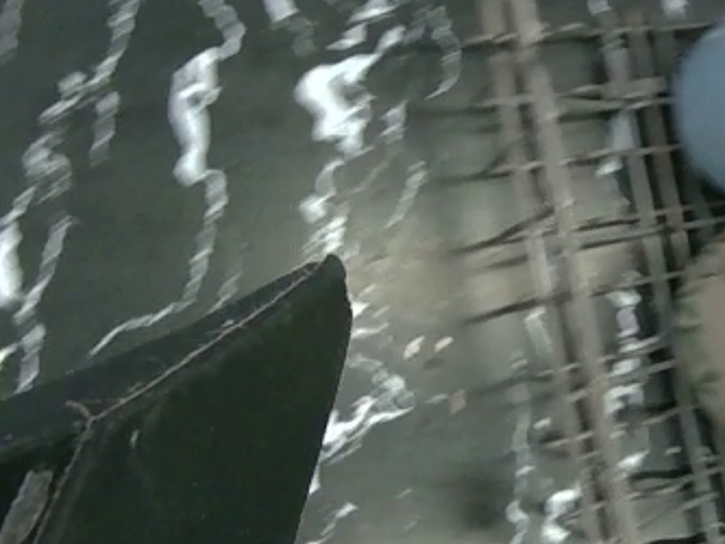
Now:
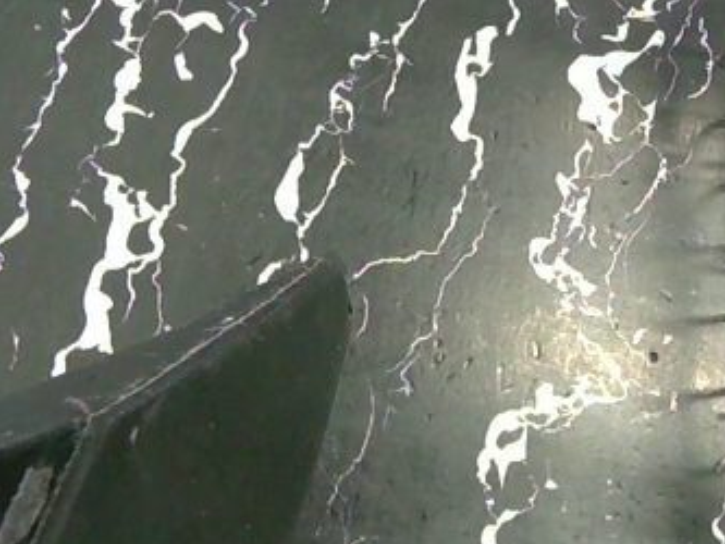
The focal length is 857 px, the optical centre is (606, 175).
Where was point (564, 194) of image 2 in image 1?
[320, 216]
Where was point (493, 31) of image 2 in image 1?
[215, 53]
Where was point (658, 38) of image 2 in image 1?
[397, 35]
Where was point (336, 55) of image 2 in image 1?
[34, 106]
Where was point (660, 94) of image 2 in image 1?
[408, 95]
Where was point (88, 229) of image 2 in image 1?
out of view
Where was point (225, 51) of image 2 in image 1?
out of view
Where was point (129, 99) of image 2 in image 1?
out of view
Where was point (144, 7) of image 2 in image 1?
out of view
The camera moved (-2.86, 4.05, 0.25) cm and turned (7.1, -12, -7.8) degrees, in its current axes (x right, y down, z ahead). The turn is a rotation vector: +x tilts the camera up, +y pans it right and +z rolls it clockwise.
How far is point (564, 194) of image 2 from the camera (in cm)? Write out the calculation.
In image 1: (320, 216)
Lens distortion: small
Without the rotation = (320, 216) rotated by (-7.1, 12, 7.8) degrees = (497, 293)
Disparity in y = 293 - 194 = 99 px
Pixels from centre = 293 - 175 = 118 px
Depth = (focal length · move down - pixels from centre · move ahead) / disparity = (857 · 4.05 - 118 · 0.25) / 99 = (3470.85 - 29.5) / 99 = 3441.35 / 99 = 34.8 cm
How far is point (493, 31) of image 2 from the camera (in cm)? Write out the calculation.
In image 1: (215, 53)
Lens distortion: small
Without the rotation = (215, 53) rotated by (-7.1, 12, 7.8) degrees = (430, 128)
Disparity in y = 128 - 31 = 97 px
Pixels from centre = 128 - 175 = -47 px
Depth = (focal length · move down - pixels from centre · move ahead) / disparity = (857 · 4.05 - (-47) · 0.25) / 97 = (3470.85 - (-11.75)) / 97 = 3482.6 / 97 = 35.9 cm
